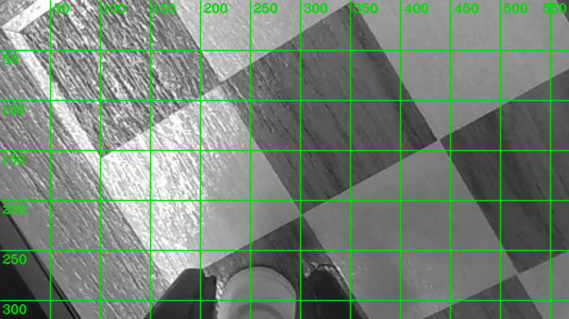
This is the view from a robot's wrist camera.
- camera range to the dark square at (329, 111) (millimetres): 108
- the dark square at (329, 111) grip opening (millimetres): 29
